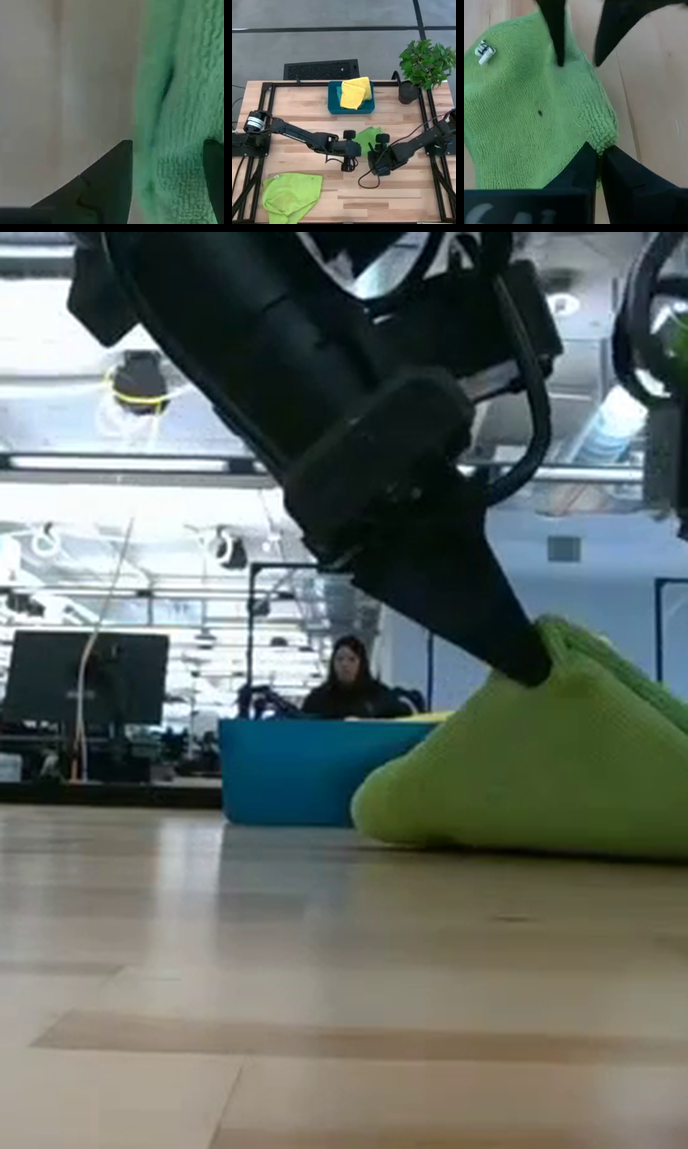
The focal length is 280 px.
Euclidean the point at (184, 198)–the cloth at (211, 109)	3.7 centimeters
farther from viewpoint the point at (39, 142) vs the cloth at (211, 109)	the point at (39, 142)
depth at the point at (184, 198)	10.8 centimeters
